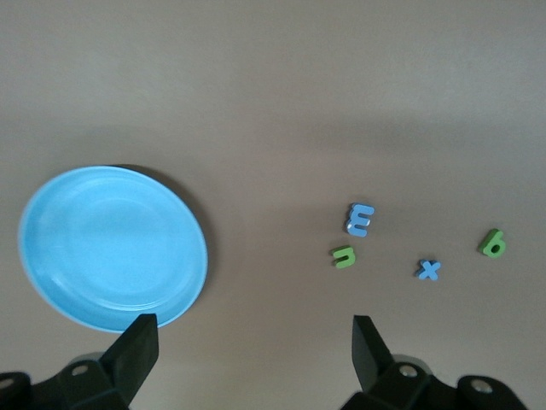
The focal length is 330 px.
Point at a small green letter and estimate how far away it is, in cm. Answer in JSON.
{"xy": [491, 247], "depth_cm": 39.0}
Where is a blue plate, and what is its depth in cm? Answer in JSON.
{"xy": [113, 247], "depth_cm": 37.7}
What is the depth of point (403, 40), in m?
0.328
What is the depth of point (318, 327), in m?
0.424
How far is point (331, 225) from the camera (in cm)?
38.4
